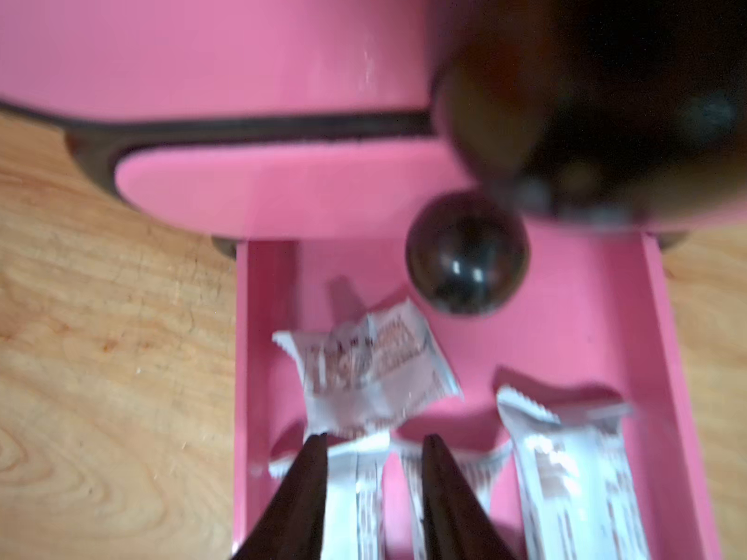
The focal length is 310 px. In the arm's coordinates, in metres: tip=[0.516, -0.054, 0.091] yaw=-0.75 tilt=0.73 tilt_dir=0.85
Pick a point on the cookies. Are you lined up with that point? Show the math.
Cookies: pixel (377, 377)
Where the gripper would land if lowered vertically: (371, 421)
Gap right in the image ≈ 0.003 m
Gap up in the image ≈ 0.017 m
Image right, in the arm's axes = (cos(yaw), sin(yaw)) = (cos(-0.75), sin(-0.75)) = (0.732, -0.682)
Image up, in the arm's axes = (-sin(yaw), cos(yaw)) = (0.682, 0.732)
Move = gap right × image right + gap up × image up = 0.003 × (0.732, -0.682) + 0.017 × (0.682, 0.732) = (0.014, 0.010) m
Goal = tip + move = (0.516, -0.054) + (0.014, 0.010) = (0.530, -0.044) m
Length of the move = √(0.014² + 0.010²) = 0.017 m
Lined up (within 0.02 m)? 0.017 < 0.02, so yes
